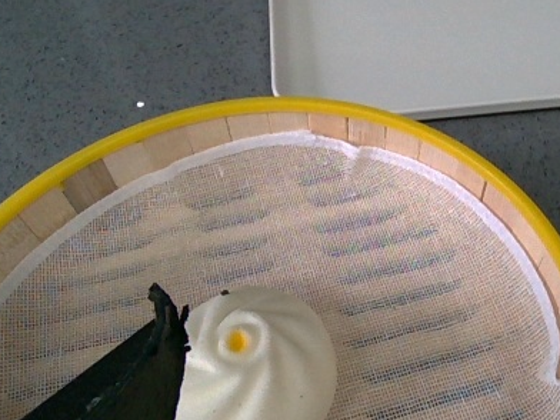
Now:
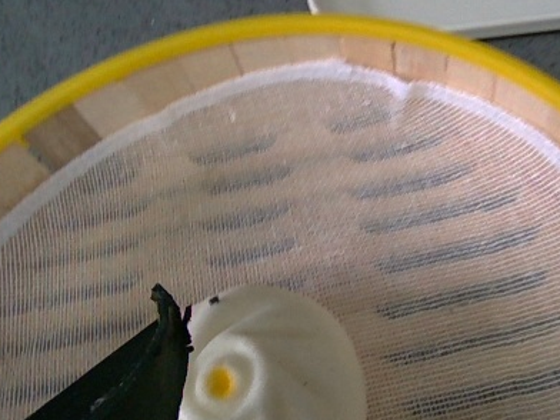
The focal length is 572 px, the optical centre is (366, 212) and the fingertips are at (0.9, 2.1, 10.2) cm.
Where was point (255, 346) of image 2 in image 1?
[260, 318]
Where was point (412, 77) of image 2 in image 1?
[360, 143]
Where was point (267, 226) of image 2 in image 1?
[251, 253]
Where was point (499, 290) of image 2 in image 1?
[428, 293]
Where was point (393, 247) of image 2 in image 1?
[349, 266]
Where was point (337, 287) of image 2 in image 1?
[309, 295]
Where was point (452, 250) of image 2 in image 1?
[393, 267]
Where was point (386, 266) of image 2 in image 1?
[344, 279]
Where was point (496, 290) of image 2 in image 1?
[426, 293]
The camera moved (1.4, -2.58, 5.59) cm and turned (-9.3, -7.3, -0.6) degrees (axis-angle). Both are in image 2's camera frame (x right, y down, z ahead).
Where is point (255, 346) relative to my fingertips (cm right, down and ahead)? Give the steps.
Same point in image 1: (260, 318)
Lens distortion: small
With the camera's turn undone = (260, 318) rotated by (9.3, 7.3, 0.6) degrees = (335, 222)
Disparity in y = 222 - 346 = -124 px
Pixels from centre = 222 - 212 = 10 px
Depth = (focal length * move down - pixels from centre * move ahead) / disparity = (572 * (-2.58) - 10 * 5.59) / (-124) = (-1475.76 - 55.9) / (-124) = -1531.66 / (-124) = 12.4 cm
Right of the camera = (x - centre x) * depth / focal length = (255 - 366) * 12.4 / 572 = -2.4 cm
Down from the camera = (y - centre y) * depth / focal length = (346 - 212) * 12.4 / 572 = 2.9 cm
From the fingertips = (right, down, depth) - fingertips = (-2.4, 2.9, 12.4) - (0.9, 2.1, 10.2) = (-3.3, 0.8, 2.2) cm
Between the fingers? no
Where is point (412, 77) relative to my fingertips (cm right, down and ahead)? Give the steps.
Same point in image 1: (360, 143)
Lens distortion: small
With the camera's turn undone = (360, 143) rotated by (9.3, 7.3, 0.6) degrees = (436, 45)
Disparity in y = 45 - 77 = -32 px
Pixels from centre = 45 - 212 = -167 px
Depth = (focal length * move down - pixels from centre * move ahead) / disparity = (572 * (-2.58) - (-167) * 5.59) / (-32) = (-1475.76 - (-933.53)) / (-32) = -542.23 / (-32) = 16.9 cm
Right of the camera = (x - centre x) * depth / focal length = (412 - 366) * 16.9 / 572 = 1.4 cm
Down from the camera = (y - centre y) * depth / focal length = (77 - 212) * 16.9 / 572 = -4.0 cm
From the fingertips = (right, down, depth) - fingertips = (1.4, -4.0, 16.9) - (0.9, 2.1, 10.2) = (0.5, -6.1, 6.7) cm
Between the fingers? no
